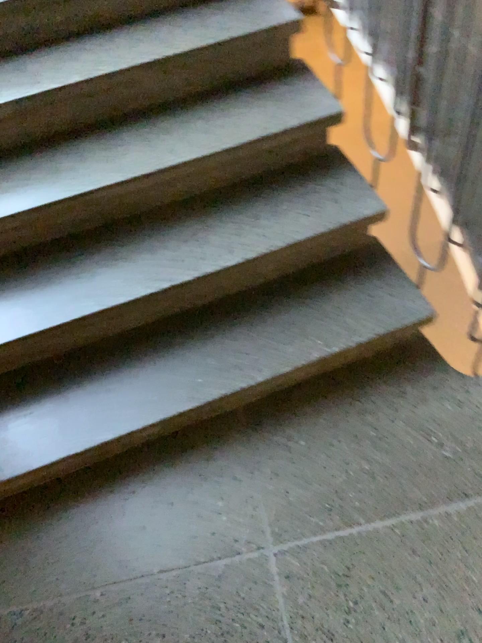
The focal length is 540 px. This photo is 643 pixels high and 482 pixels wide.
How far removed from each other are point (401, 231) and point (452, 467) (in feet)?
2.15

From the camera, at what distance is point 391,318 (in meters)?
1.50

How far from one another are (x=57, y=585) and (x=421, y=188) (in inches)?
58.5

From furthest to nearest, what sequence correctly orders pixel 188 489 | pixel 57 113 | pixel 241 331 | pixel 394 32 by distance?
pixel 57 113, pixel 241 331, pixel 188 489, pixel 394 32

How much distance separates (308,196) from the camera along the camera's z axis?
164cm

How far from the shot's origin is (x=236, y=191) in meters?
1.70

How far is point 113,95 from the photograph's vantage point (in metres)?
1.68

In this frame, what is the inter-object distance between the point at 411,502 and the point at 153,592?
66 cm

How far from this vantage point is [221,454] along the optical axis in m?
1.47

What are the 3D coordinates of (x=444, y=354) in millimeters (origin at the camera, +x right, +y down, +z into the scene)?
(585, 112, 1538)

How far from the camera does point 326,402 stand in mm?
1531

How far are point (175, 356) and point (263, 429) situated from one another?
32 centimetres

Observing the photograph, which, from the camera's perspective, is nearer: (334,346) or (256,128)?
(334,346)

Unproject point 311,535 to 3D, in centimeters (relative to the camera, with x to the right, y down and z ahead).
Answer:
(17, 54, 131)

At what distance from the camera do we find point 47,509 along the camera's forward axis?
1441 mm

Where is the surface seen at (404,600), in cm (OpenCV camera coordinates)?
(37, 64, 120)

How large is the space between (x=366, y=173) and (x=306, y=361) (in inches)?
25.3

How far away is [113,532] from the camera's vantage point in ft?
4.52

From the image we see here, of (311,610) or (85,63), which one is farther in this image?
(85,63)

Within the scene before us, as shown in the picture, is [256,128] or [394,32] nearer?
[394,32]

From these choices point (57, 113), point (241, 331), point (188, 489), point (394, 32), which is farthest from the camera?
point (57, 113)

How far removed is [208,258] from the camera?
1522 mm

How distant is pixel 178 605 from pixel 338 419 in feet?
2.02
